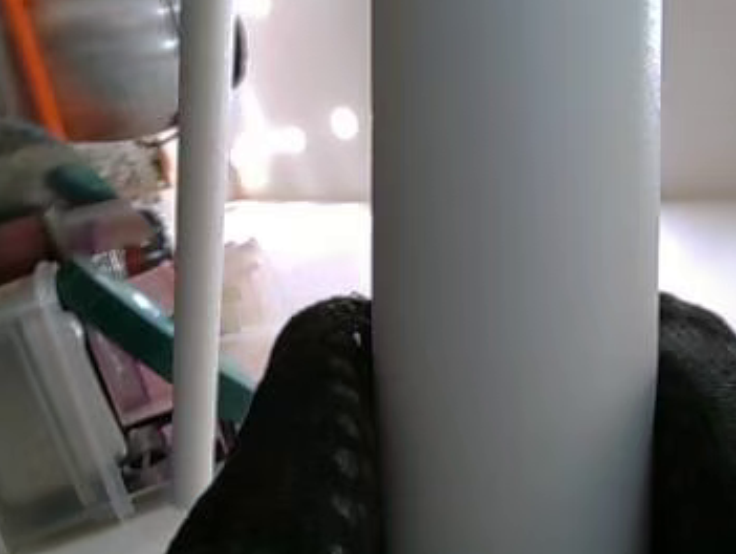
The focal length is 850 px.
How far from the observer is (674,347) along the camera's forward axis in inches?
3.03

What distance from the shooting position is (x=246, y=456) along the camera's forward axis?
6.9 centimetres

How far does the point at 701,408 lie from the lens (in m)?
0.070

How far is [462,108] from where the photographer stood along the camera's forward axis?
71 millimetres

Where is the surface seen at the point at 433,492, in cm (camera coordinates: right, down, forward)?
(0.6, 1.9, 7.4)

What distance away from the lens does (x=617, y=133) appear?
0.232 feet

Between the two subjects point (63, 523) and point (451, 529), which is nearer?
point (451, 529)

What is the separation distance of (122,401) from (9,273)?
0.201 meters

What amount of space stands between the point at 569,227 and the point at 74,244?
900 millimetres

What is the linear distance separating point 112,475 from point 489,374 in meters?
0.787

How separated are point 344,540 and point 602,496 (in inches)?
0.94

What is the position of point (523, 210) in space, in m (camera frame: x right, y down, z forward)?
(0.013, -0.005, 0.070)

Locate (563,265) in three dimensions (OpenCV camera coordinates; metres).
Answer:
(0.016, -0.001, 0.070)

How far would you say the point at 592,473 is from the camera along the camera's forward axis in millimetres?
71

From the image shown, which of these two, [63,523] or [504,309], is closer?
[504,309]

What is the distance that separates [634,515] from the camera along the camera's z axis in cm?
7.3

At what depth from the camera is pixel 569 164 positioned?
69 millimetres

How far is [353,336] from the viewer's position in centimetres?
8.1

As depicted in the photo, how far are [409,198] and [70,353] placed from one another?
0.762 meters

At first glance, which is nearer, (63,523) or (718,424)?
(718,424)
